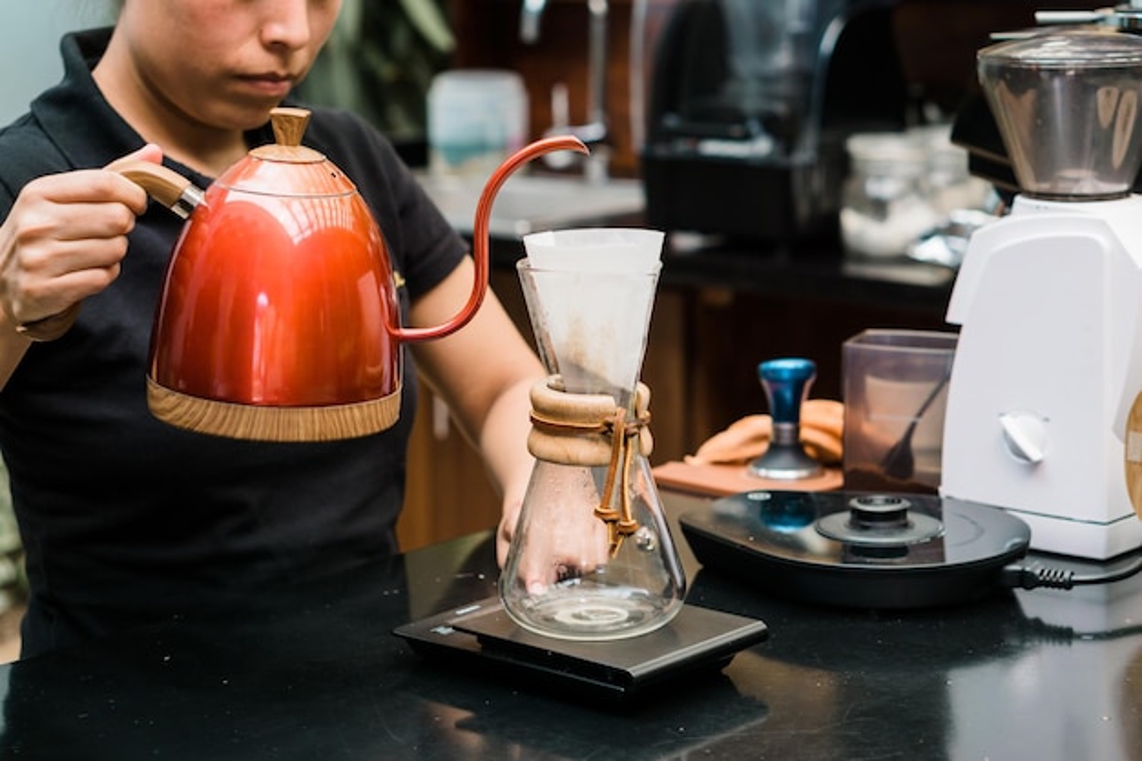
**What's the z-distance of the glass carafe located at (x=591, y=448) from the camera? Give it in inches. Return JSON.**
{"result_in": 58.4}

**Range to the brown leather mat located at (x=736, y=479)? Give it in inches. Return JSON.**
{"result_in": 78.3}

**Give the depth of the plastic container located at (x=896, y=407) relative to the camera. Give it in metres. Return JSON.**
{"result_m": 1.919}

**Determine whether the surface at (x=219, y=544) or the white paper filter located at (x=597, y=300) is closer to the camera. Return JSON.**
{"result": "white paper filter located at (x=597, y=300)"}

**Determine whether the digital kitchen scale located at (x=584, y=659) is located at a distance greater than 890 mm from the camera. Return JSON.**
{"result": true}

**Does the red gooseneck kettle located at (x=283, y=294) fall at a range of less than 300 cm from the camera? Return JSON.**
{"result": true}

